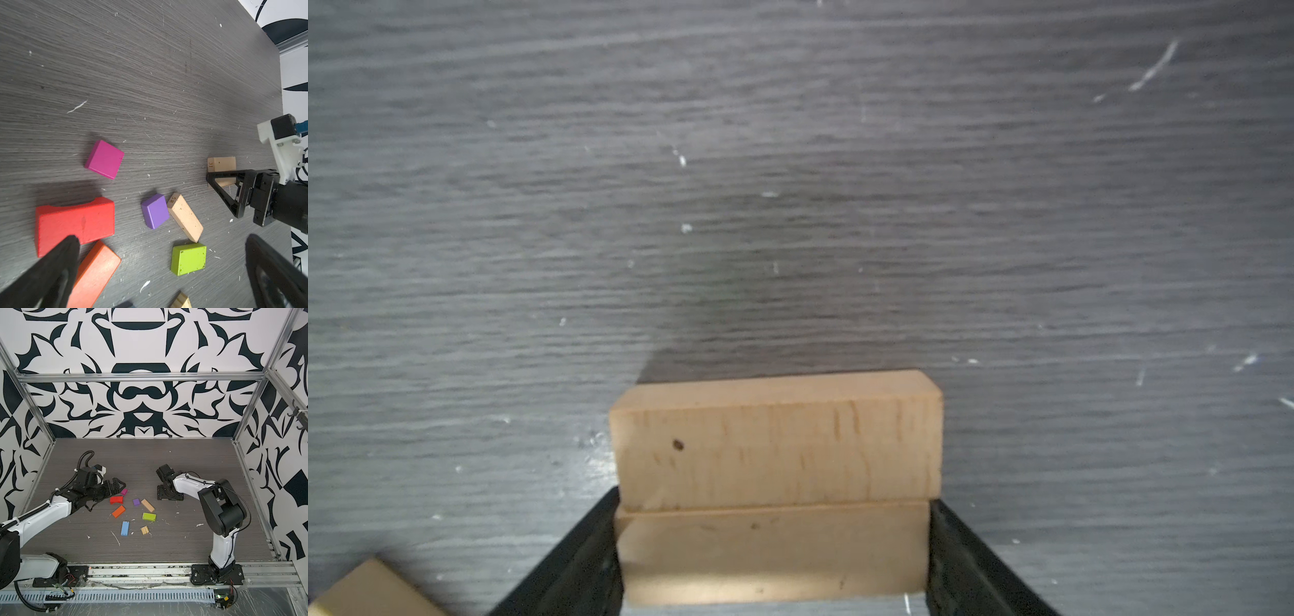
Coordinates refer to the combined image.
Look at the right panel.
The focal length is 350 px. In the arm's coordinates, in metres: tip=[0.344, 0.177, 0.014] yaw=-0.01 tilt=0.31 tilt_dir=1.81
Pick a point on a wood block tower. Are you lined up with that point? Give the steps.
Wood block tower: pixel (777, 448)
Spot straight below the gripper: (778, 507)
Error right in the picture ≈ 0.001 m
Error up in the picture ≈ 0.024 m
Picture right, in the arm's axes = (cos(yaw), sin(yaw)) = (cos(-0.01), sin(-0.01)) = (1.000, -0.010)
Picture up, in the arm's axes = (-sin(yaw), cos(yaw)) = (0.010, 1.000)
Move = error right * picture right + error up * picture up = 0.001 * (1.000, -0.010) + 0.024 * (0.010, 1.000) = (0.001, 0.024) m
Target = tip + move = (0.344, 0.177) + (0.001, 0.024) = (0.345, 0.201) m
Distance to move = sqrt(0.001^2 + 0.024^2) = 0.024 m
Lined up (within 0.02 m)? 0.024 >= 0.02, so no
